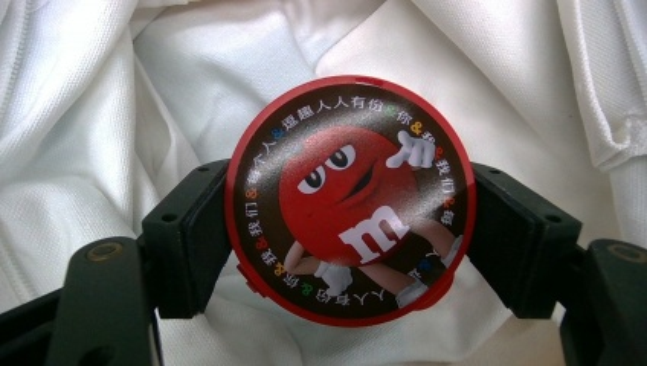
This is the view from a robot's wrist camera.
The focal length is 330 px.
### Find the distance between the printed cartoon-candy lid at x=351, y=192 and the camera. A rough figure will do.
approximately 0.07 meters

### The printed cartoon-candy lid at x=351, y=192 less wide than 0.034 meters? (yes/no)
no

